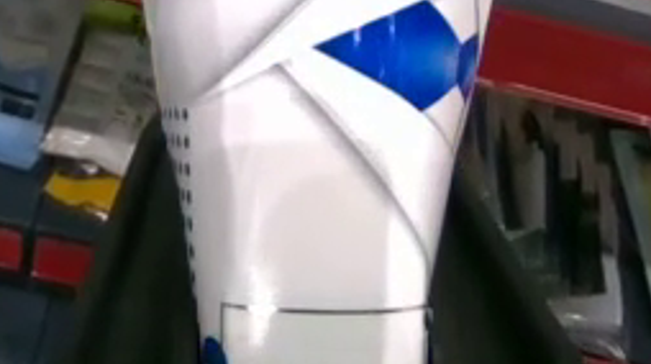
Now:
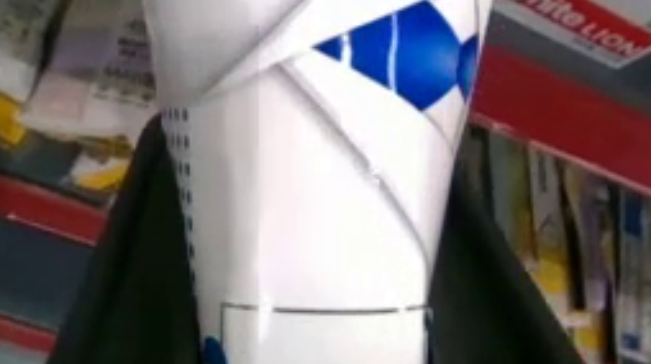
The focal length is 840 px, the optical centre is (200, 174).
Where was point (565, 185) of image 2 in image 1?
out of view
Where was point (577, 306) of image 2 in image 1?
out of view
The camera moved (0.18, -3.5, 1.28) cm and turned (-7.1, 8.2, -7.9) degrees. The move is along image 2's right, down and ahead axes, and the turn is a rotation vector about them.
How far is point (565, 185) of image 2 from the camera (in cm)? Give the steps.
In image 1: out of view, so can't triangulate
Estimated depth ≈ 89.3 cm
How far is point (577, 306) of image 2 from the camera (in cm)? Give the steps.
In image 1: out of view, so can't triangulate
Estimated depth ≈ 86.8 cm
